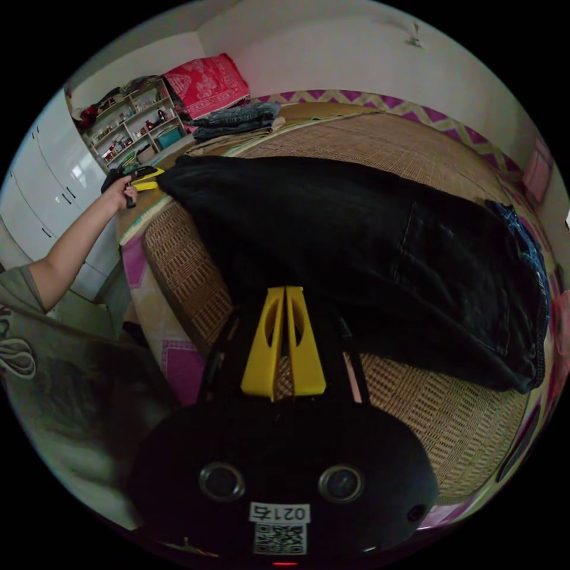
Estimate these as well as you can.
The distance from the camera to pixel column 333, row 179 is 24.8cm.
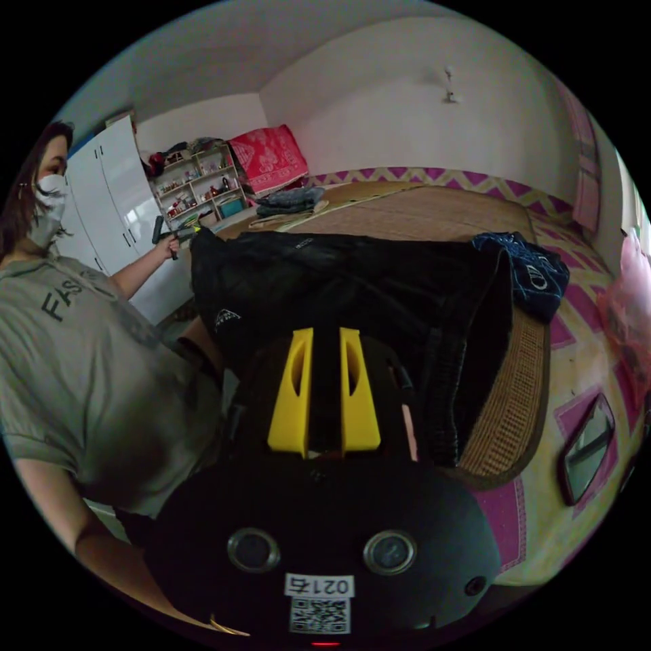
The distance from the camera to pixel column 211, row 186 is 189.8cm.
